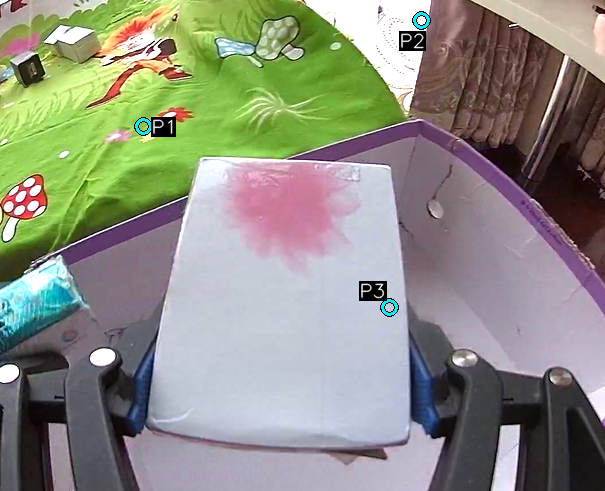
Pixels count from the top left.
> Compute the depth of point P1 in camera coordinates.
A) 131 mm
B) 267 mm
B
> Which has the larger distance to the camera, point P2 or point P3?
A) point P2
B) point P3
A
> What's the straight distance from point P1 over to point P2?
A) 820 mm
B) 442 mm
A
